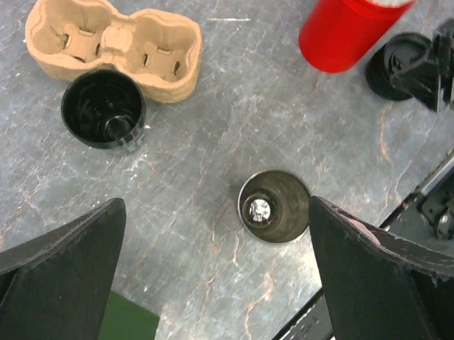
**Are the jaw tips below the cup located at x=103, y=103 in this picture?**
Yep.

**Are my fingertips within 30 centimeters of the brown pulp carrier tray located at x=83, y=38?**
Nope.

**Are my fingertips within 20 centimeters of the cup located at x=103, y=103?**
Nope.

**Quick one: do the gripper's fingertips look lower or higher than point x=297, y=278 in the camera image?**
Higher.

